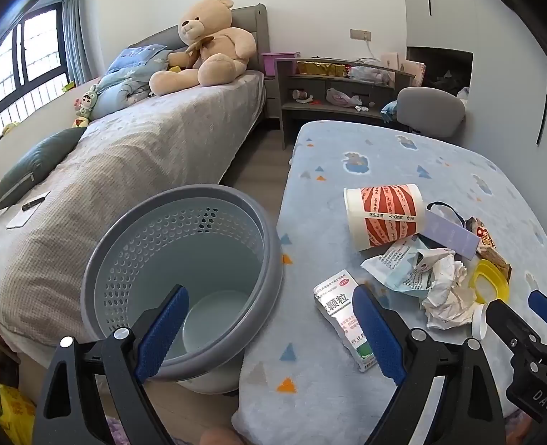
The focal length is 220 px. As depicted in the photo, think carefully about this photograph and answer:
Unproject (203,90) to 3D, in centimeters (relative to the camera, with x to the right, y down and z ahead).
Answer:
(-33.3, -63.8, 88.1)

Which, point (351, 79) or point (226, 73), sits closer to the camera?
point (226, 73)

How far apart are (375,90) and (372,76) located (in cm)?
11.8

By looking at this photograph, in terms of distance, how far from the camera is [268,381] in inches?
5.86

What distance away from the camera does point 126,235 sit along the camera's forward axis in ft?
0.938

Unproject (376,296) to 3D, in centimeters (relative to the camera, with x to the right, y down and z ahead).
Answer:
(10.6, 7.4, 19.9)

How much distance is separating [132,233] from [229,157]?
0.801 meters

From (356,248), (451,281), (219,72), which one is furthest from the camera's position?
(219,72)

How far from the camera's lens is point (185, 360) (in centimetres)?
13.9

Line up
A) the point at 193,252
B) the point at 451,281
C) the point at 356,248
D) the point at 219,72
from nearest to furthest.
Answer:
the point at 451,281 < the point at 356,248 < the point at 193,252 < the point at 219,72

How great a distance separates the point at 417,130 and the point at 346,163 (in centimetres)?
74.4

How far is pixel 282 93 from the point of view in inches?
46.71

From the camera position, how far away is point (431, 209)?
0.257 m

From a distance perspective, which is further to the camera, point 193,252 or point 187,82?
point 187,82

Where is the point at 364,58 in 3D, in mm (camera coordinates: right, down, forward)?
(704, -1278, 1238)

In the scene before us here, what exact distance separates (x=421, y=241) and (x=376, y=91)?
4.919 ft

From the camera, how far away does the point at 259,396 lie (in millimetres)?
139

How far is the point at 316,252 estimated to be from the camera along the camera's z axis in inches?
9.68

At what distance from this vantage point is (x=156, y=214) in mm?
314

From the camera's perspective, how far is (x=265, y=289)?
0.184m

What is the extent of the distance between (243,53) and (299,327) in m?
1.519

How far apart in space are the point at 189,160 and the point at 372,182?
604mm

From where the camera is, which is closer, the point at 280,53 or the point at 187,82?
the point at 187,82
